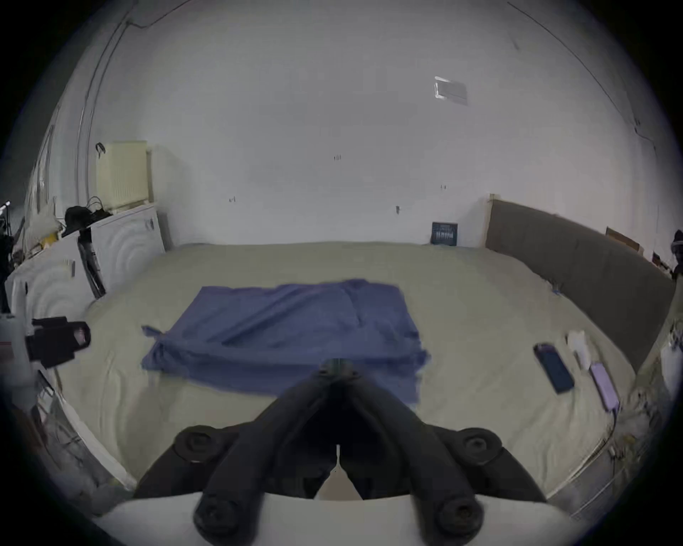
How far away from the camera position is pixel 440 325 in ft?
1.33

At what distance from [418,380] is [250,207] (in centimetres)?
119.6

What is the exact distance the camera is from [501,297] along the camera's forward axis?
0.47 metres

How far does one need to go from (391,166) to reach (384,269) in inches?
27.10

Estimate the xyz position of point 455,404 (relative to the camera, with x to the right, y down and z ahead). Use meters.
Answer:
(0.176, 0.201, 0.236)

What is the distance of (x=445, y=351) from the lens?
336mm

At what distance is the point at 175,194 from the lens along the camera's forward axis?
1.02 meters

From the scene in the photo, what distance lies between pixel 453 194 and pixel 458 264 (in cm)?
62.4

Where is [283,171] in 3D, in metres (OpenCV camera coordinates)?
(-0.325, -0.575, 1.014)

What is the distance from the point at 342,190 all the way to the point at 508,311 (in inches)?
38.25

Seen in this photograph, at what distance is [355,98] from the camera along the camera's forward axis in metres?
0.84

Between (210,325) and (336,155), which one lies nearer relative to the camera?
(210,325)

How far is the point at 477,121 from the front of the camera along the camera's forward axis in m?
0.85

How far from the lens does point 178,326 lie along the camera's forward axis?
0.38 m

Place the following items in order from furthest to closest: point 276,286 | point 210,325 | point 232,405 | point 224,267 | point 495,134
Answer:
point 495,134, point 224,267, point 276,286, point 210,325, point 232,405

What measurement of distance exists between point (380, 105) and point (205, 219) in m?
1.28

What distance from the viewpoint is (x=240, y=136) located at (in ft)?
2.97

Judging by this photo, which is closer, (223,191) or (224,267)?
(224,267)

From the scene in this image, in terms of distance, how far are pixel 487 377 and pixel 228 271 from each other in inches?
32.55

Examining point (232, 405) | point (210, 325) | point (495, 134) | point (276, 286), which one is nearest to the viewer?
point (232, 405)

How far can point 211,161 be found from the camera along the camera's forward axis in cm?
95.5

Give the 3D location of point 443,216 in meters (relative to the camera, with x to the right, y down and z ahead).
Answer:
(0.636, -0.356, 1.125)

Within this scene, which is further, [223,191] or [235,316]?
[223,191]
